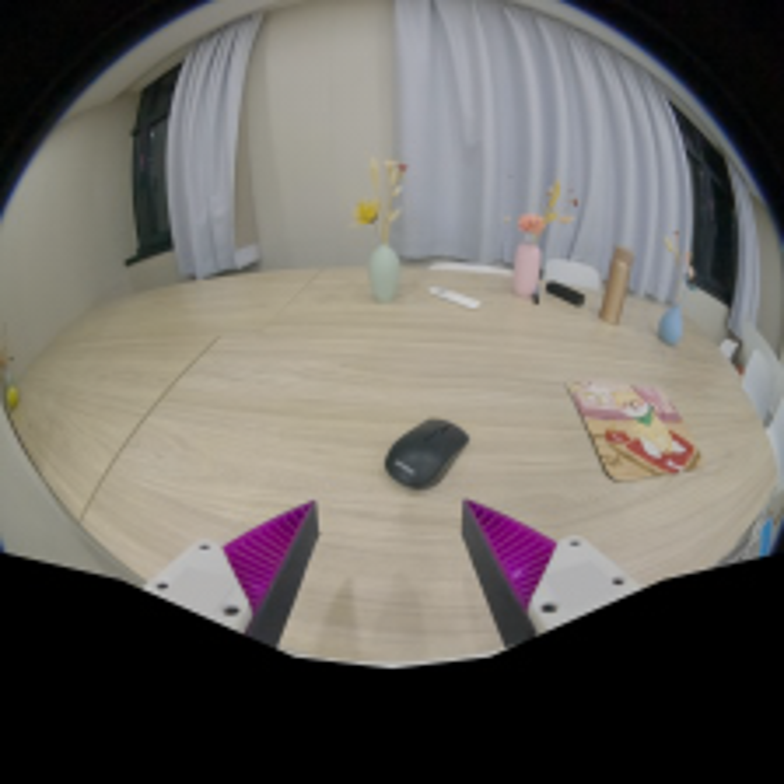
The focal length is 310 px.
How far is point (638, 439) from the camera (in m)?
0.34
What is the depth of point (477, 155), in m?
0.91
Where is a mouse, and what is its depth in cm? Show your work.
Pixel: (425, 453)
Endpoints: (409, 435), (443, 470)
Apparent span = sqrt((443 - 409)^2 + (470 - 435)^2) = 49 px
Physical span ≈ 5.2 cm
Depth = focal length * physical span / apparent span = 310 * 5.2 / 49 = 32.9 cm
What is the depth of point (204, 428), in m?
0.37
